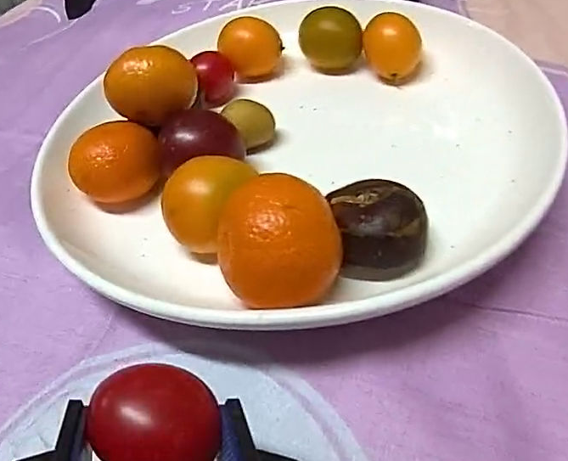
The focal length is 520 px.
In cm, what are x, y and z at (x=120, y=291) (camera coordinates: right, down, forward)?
(-5.4, 2.0, 16.7)

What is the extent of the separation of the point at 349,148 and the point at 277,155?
1.41 inches

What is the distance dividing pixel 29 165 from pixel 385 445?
0.258 metres

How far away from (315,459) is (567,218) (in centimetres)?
15.3

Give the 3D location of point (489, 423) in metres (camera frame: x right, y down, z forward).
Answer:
(0.071, 0.060, 0.155)

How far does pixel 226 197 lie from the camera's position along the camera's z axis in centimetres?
19.2

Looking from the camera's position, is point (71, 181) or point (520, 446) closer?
point (520, 446)

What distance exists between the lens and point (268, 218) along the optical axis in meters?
0.161

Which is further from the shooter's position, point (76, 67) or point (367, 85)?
point (76, 67)

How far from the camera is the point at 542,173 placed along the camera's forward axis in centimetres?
18.8

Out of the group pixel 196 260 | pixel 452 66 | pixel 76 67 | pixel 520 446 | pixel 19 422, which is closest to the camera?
pixel 520 446

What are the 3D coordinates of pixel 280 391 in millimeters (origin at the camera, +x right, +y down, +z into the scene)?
(0, 55, 173)

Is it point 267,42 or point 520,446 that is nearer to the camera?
point 520,446

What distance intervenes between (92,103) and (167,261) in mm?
130

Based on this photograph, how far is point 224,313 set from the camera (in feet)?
0.506

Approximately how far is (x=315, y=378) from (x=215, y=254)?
2.71 inches

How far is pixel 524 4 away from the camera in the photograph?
0.346 meters

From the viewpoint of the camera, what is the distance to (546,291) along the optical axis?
0.188 m

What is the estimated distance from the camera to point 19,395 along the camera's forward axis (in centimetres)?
18.1

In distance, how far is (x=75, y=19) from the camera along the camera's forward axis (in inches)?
18.67

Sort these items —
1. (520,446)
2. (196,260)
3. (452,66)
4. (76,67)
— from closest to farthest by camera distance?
(520,446)
(196,260)
(452,66)
(76,67)

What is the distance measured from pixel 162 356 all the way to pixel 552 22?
1.139ft

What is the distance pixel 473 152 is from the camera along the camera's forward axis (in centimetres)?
23.6
